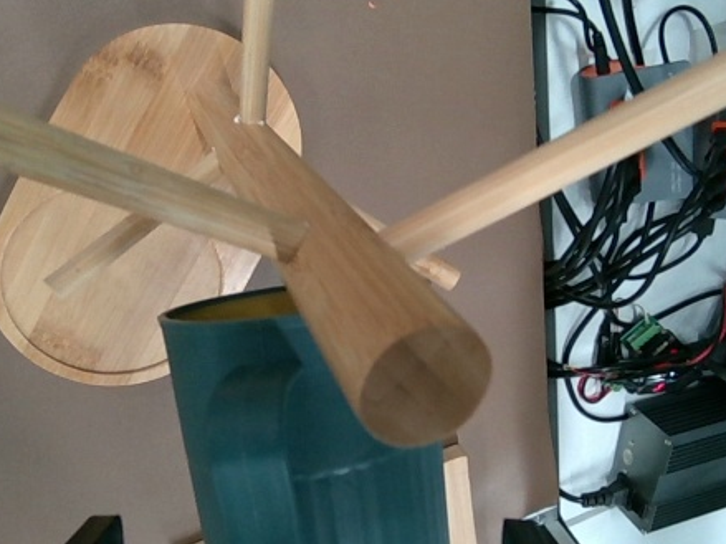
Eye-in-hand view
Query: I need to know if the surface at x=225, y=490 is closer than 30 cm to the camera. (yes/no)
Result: yes
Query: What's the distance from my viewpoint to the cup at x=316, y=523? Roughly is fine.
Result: Looks like 15 cm.
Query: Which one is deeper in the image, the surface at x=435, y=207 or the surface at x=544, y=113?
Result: Farther: the surface at x=544, y=113
